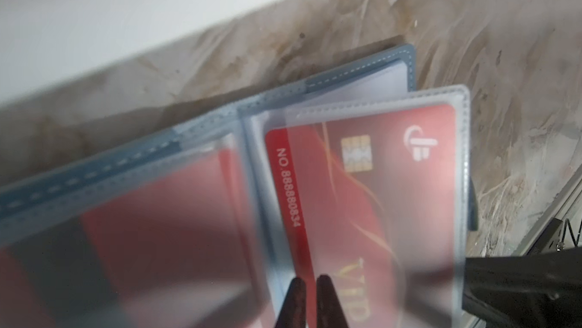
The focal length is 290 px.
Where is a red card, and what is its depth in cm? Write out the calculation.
Pixel: (365, 172)
Edge pixels: (288, 240), (453, 214)
Size in pixels = √((453 - 288)² + (240 - 214)²) = 167 px
True size ≈ 5.4 cm
Distance = focal length × true size / size in pixels = 290 × 5.4 / 167 = 9.4 cm
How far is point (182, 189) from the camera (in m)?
0.072
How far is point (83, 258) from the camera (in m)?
0.062
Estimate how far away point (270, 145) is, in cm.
8.6
